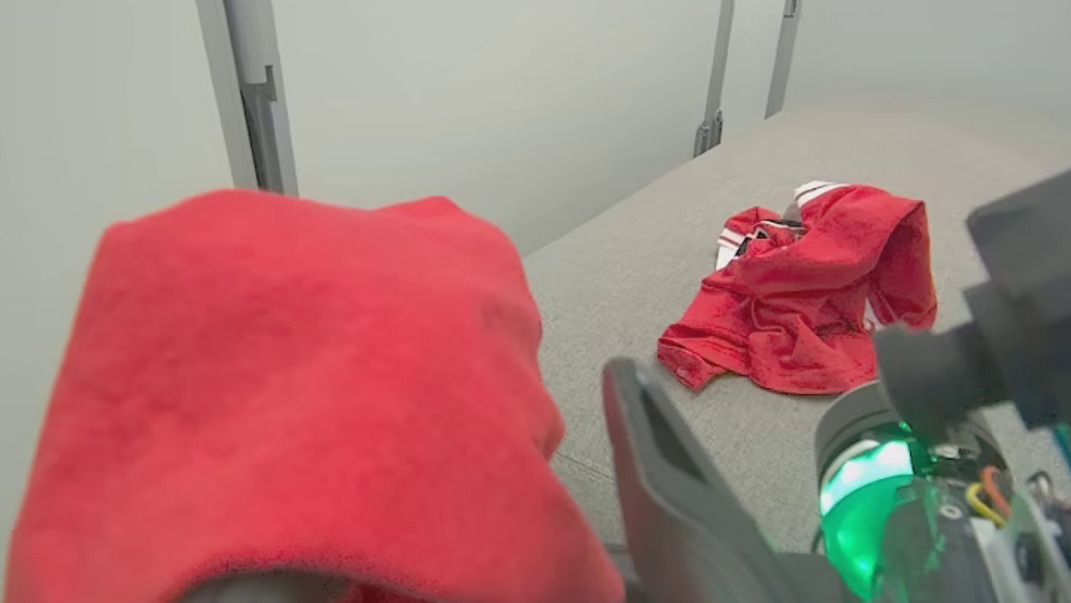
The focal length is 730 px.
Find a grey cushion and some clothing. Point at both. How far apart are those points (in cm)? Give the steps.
Grey cushion: at (616, 273), depth ≈ 62.5 cm
Clothing: at (776, 326), depth ≈ 49.2 cm
Offset in the image plane ≈ 10.1 cm
Depth offset = 62.5 - 49.2 = 13.3 cm
Total distance = √(offset in the image plane² + depth offset²) = √(10.1² + 13.3²) = 16.7 cm
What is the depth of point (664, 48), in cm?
129.3
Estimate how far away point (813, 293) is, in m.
0.489
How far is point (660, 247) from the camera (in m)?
0.664
